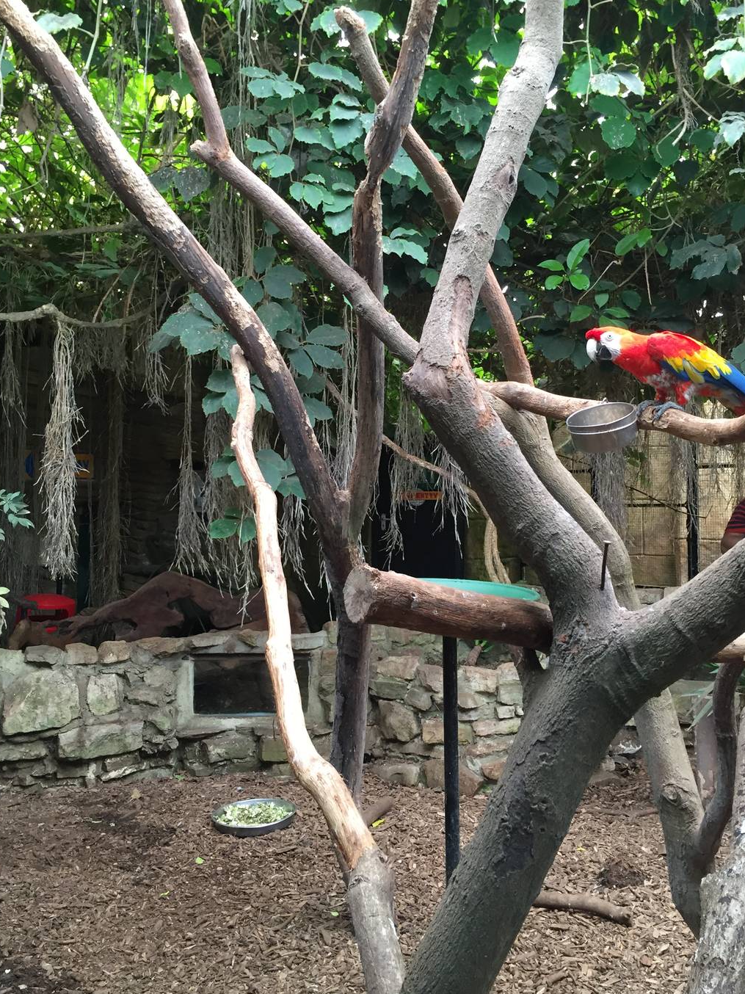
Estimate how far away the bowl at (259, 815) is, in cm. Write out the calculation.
Edge pixels: (211, 821), (296, 810)
Actual size ≈ 31.8 cm
Size in the image = √((296 − 211)² + (821 − 810)²) = 86 px
Focal length ≈ 980 px
Depth = focal length × actual size / size in the image = 980 × 31.8 / 86 = 362.4 cm
